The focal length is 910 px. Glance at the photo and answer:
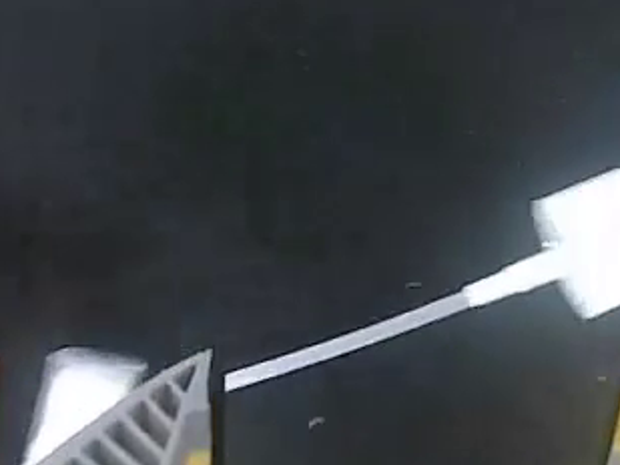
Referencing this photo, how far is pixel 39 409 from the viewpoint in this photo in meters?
0.209

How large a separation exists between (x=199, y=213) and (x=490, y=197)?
65 mm

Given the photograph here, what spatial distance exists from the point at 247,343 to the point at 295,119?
0.167 feet

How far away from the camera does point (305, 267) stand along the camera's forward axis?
0.198 m

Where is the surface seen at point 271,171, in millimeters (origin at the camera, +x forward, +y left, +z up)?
(203, 8, 14)

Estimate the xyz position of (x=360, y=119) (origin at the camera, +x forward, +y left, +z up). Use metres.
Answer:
(0.199, -0.011, 0.025)

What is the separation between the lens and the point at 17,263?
216 mm

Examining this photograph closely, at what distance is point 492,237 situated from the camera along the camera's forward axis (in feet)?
0.622

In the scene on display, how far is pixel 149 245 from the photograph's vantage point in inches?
8.19

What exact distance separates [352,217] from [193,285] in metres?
0.039

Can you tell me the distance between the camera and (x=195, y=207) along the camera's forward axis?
206 millimetres

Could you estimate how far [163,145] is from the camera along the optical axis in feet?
0.689

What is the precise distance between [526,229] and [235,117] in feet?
0.226

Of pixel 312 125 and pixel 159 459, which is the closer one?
pixel 159 459

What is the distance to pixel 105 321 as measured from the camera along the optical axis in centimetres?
20.9

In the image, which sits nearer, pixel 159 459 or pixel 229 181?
pixel 159 459

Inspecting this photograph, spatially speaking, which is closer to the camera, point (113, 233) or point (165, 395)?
point (165, 395)

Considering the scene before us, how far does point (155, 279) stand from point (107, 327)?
0.016 metres

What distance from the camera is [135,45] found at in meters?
0.215

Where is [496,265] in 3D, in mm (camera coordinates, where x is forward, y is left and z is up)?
(189, -39, -7)

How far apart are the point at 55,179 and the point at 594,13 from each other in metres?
0.126
